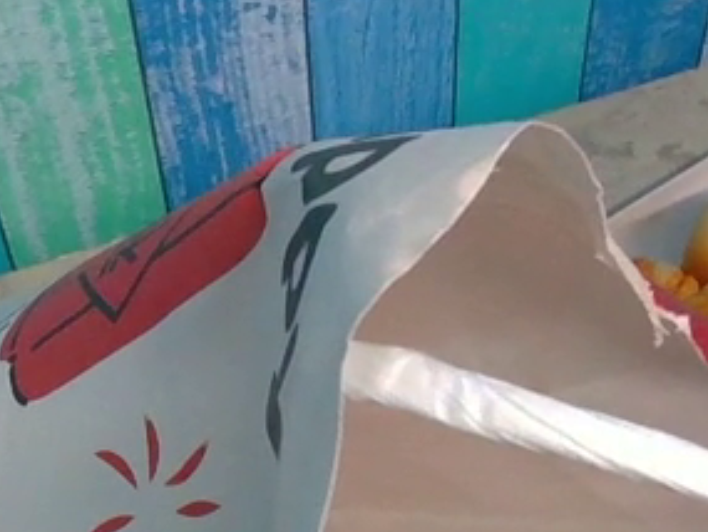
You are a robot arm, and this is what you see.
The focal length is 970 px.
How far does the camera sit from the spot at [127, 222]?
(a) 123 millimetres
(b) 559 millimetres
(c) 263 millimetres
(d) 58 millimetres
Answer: b
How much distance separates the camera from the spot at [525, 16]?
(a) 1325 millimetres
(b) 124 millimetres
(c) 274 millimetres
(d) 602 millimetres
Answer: d
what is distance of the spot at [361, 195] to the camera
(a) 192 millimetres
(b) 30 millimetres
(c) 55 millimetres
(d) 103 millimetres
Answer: d
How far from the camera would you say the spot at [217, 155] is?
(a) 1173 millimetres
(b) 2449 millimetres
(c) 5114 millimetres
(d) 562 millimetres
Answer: d
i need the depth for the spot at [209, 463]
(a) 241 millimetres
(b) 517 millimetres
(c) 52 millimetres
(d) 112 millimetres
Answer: d
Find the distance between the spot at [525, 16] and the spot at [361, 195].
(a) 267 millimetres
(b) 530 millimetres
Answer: b
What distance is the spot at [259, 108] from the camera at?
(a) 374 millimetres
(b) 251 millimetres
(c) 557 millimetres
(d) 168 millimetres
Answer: c
